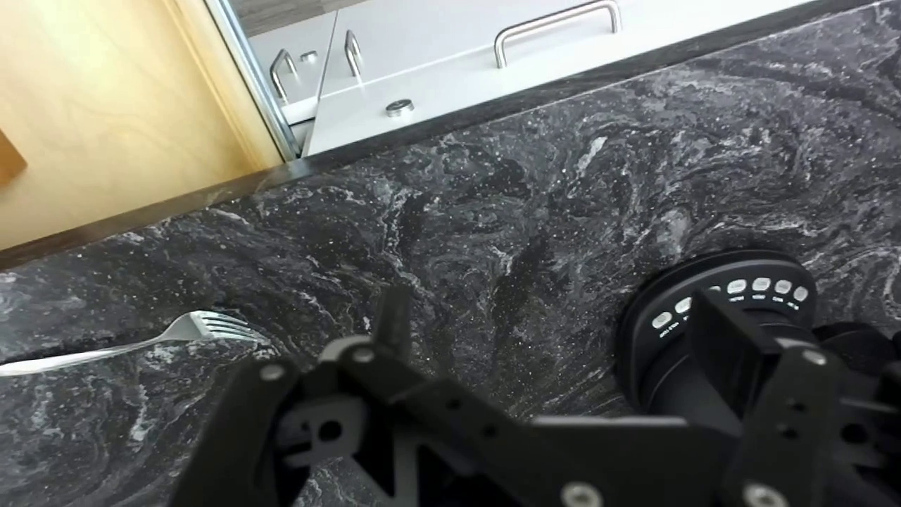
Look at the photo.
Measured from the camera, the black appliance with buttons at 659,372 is 0.42 metres away.
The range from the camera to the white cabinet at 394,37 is 0.67 metres.
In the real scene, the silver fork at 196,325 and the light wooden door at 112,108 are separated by 0.21 metres, point to point.
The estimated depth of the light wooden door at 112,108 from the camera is 0.44 metres.
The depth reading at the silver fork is 0.38 metres.
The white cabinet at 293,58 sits 0.73 metres from the camera.
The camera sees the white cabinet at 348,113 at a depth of 0.46 metres.
